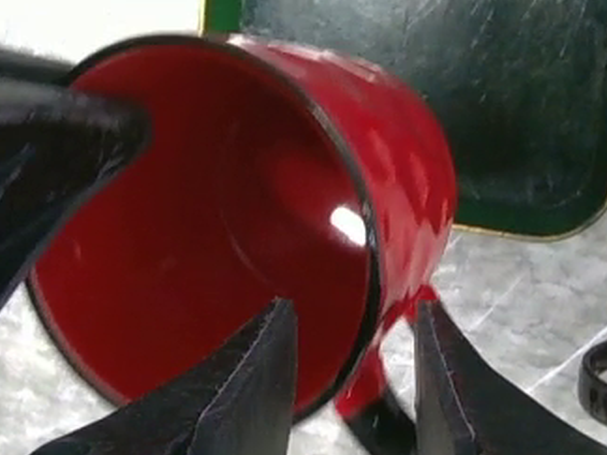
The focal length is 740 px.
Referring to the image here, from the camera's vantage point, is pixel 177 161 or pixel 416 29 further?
pixel 416 29

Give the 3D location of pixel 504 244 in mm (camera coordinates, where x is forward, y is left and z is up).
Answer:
(319, -89, -7)

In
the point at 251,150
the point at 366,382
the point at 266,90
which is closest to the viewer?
the point at 366,382

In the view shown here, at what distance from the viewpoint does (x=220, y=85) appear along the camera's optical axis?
0.185 metres

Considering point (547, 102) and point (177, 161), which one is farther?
point (547, 102)

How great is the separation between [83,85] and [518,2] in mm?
197

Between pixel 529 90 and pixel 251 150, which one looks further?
pixel 529 90

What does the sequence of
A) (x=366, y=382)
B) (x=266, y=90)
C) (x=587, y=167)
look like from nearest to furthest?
1. (x=366, y=382)
2. (x=266, y=90)
3. (x=587, y=167)

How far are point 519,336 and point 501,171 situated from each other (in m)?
0.077

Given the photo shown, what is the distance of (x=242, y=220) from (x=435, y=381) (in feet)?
0.434

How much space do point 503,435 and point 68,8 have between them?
1.127 feet

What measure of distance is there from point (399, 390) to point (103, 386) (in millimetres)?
204

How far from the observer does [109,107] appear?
166 mm

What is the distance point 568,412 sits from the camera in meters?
0.328

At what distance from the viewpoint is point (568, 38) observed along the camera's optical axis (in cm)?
28.8

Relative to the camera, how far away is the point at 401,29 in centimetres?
31.1

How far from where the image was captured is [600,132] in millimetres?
290

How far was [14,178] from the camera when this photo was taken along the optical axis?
0.151m

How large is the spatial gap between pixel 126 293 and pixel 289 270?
4.9 centimetres

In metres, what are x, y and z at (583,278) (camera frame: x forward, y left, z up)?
(0.311, -0.122, -0.022)

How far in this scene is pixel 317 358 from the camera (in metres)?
0.178

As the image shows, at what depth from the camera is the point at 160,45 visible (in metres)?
0.148

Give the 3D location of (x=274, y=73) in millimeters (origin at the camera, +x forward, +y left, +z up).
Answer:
(142, 5, 29)
